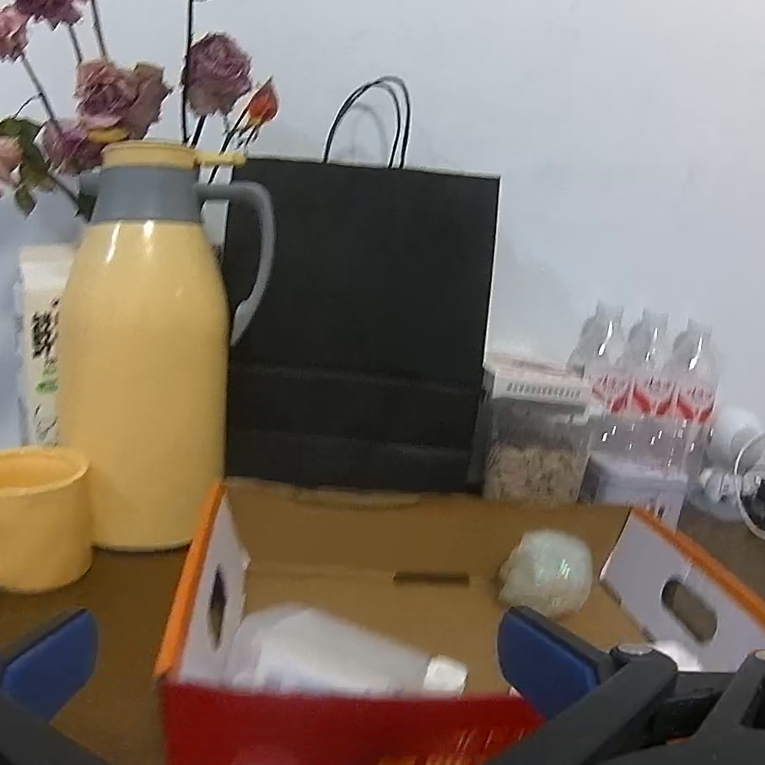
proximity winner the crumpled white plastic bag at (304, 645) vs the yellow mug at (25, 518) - The crumpled white plastic bag
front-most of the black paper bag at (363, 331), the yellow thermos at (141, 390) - The yellow thermos
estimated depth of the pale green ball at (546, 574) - 391 mm
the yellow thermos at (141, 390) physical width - 131 mm
